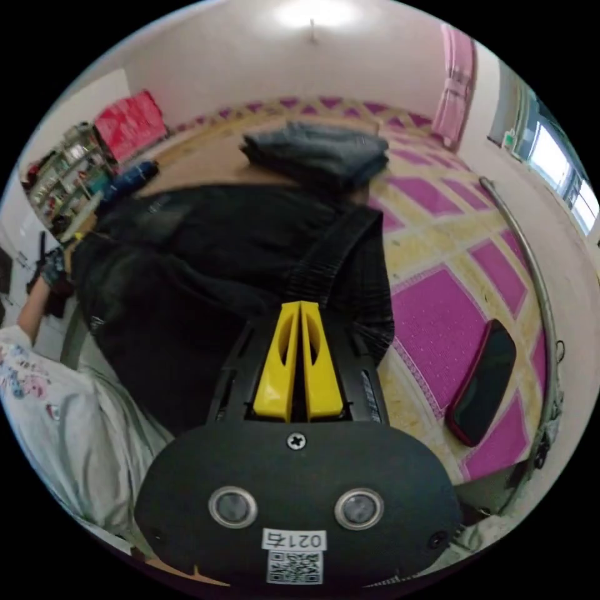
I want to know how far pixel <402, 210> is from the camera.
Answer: 0.289 m.
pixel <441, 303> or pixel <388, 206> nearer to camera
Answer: Pixel <441, 303>.
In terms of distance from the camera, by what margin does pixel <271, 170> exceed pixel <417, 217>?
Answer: 0.095 m.
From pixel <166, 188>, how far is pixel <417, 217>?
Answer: 0.723 m.
